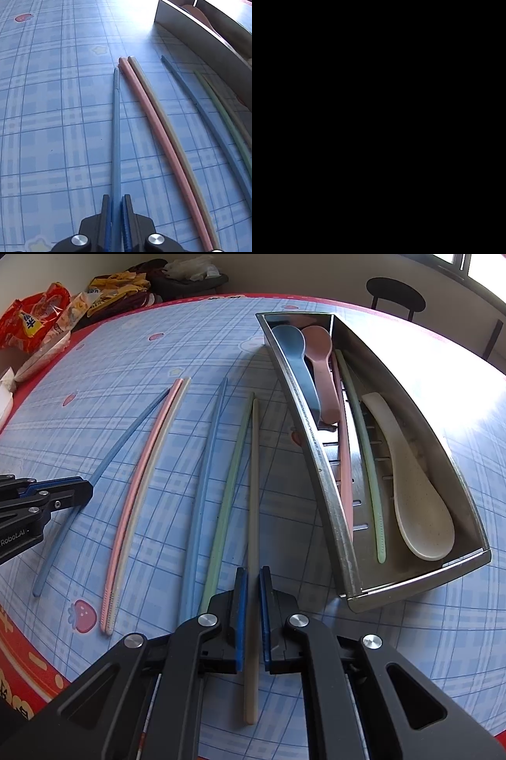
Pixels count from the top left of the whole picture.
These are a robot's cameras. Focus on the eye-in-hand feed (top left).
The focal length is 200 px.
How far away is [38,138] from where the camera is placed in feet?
0.465

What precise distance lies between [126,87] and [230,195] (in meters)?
0.128

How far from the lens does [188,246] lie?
115mm

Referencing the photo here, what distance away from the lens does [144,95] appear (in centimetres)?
16.8

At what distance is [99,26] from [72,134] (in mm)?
154

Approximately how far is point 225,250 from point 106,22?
27.3cm

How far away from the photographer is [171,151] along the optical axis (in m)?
0.145

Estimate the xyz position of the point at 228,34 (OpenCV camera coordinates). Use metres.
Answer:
(0.149, -0.138, 0.243)

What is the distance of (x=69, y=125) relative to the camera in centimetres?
15.1

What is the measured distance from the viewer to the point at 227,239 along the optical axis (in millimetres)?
120

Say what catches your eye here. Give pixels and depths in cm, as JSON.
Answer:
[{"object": "light blue chopstick", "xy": [116, 127], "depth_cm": 15.4}, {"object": "blue plaid cloth", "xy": [1, 124], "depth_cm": 14.4}]

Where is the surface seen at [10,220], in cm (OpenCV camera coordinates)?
(-7.8, 6.2, 10.8)

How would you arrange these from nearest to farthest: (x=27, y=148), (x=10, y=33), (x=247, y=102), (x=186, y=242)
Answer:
(x=186, y=242) < (x=27, y=148) < (x=247, y=102) < (x=10, y=33)

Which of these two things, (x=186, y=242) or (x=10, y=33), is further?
(x=10, y=33)

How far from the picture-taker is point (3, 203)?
0.370 ft

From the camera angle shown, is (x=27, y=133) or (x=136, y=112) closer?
(x=27, y=133)

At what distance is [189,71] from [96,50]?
99 mm

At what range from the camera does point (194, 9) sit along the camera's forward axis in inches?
9.71
